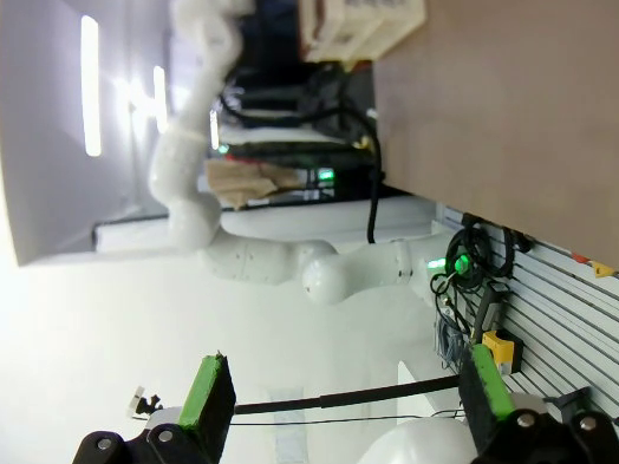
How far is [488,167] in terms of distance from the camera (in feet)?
1.90

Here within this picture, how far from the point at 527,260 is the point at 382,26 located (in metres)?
0.51

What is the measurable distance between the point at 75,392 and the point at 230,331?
3.355ft

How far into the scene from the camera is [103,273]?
1.87m

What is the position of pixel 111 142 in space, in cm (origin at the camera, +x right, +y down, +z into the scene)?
(-132.8, -59.2, 263.8)

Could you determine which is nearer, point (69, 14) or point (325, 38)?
point (325, 38)

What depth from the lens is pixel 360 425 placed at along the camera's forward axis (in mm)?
1968

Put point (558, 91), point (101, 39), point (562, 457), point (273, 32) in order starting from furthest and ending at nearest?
point (101, 39) → point (273, 32) → point (558, 91) → point (562, 457)

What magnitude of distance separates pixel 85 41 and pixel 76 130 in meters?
0.57

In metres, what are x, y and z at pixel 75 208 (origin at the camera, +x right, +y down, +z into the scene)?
(-1.418, -0.138, 2.340)

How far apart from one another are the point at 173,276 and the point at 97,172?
114.4cm

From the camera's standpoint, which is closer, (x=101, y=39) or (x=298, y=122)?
(x=298, y=122)

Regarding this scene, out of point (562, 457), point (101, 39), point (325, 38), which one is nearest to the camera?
point (562, 457)

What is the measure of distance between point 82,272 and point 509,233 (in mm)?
1867

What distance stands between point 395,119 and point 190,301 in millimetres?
1304

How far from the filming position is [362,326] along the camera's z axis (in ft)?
6.23

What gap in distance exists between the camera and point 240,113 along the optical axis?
177.5 cm

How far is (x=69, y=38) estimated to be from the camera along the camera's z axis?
84.80 inches

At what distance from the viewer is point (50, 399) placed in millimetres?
2026

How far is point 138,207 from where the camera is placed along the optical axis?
3.00m

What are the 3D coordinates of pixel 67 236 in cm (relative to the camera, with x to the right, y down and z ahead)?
(-143.2, 3.1, 228.2)

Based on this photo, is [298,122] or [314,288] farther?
[298,122]

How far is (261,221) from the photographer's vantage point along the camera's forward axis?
193.2cm
